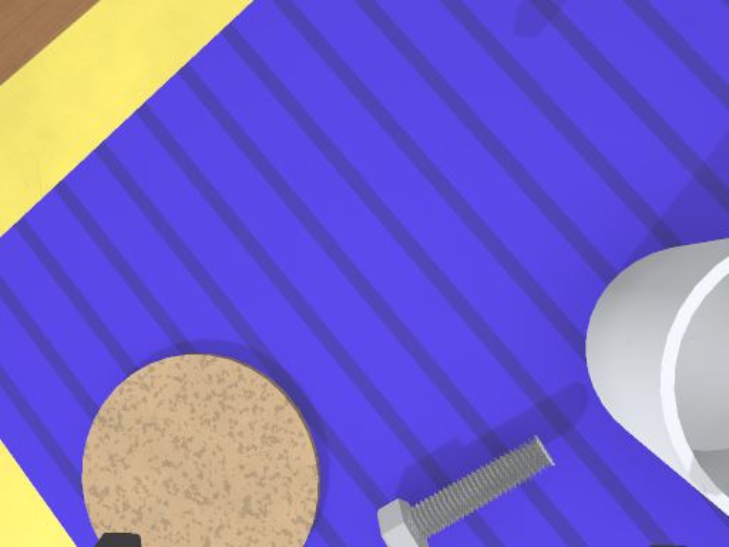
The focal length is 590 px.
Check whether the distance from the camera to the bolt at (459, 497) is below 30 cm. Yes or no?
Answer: yes
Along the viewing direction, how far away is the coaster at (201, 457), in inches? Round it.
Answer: 9 in
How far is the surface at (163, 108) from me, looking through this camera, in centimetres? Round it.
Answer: 23 cm
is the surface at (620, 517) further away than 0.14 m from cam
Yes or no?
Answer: yes
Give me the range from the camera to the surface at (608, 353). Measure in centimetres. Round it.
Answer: 18 cm
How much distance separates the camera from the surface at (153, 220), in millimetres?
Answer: 234 mm
